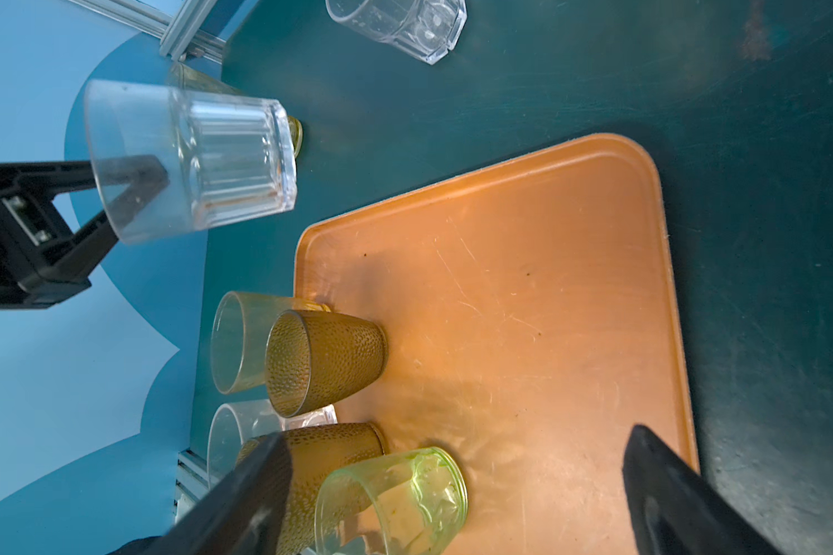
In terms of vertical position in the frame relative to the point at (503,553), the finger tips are further up.
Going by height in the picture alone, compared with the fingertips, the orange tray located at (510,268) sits higher.
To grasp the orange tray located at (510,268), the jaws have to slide right.
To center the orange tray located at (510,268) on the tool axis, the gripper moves 4.5 centimetres right and 4.8 centimetres down.
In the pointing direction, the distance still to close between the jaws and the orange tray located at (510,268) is 16.0 centimetres.
